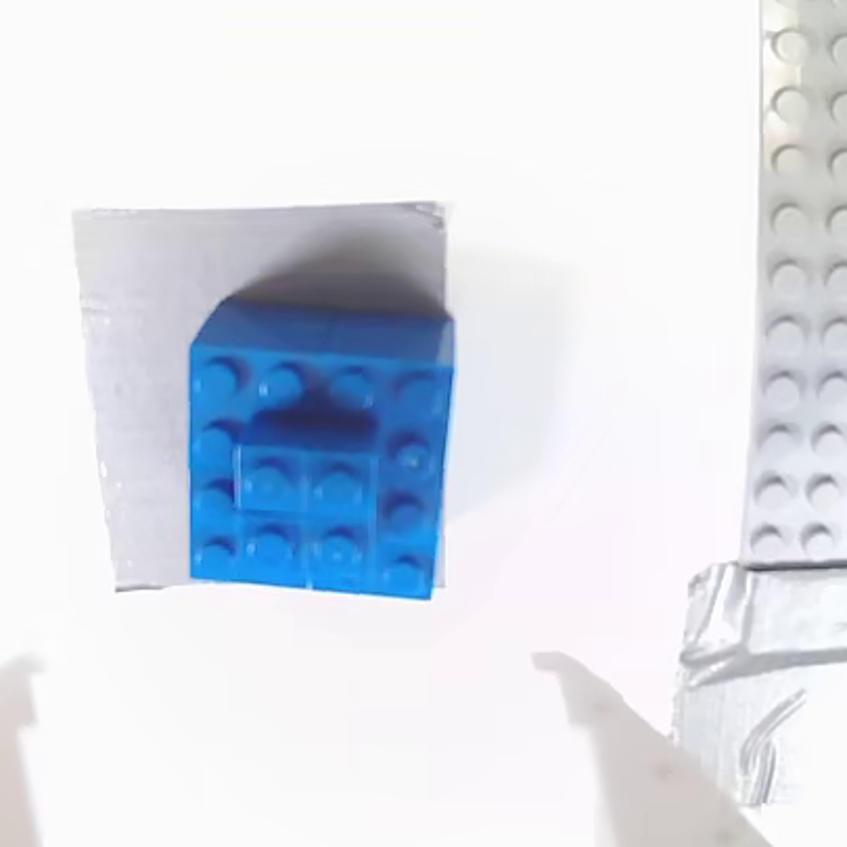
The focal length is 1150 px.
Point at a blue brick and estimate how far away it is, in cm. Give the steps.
Pixel: (314, 406)
Edge pixels: (303, 586), (326, 311)
Apparent size = √((326 − 303)² + (586 − 311)²) = 276 px
Physical size ≈ 3.6 cm
Depth = focal length × physical size ÷ apparent size = 1150 × 3.6 ÷ 276 = 15.0 cm
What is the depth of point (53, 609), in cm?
17.5
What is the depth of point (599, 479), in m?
0.159
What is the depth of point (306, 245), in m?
0.149
